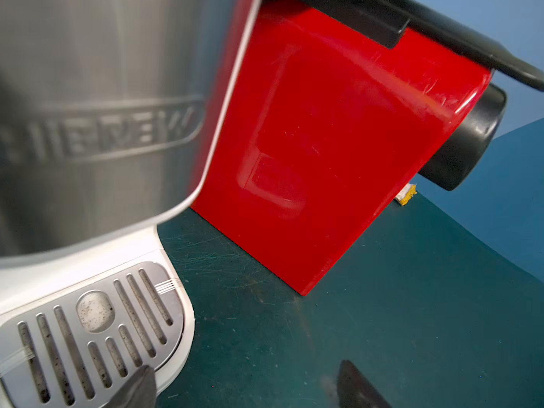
point (125, 291) depth value ... 16.0 centimeters
point-to-point distance point (315, 9)–the drip grille at (89, 341) ... 22.0 centimeters
point (288, 285) ↔ point (435, 144) distance ... 15.2 centimeters
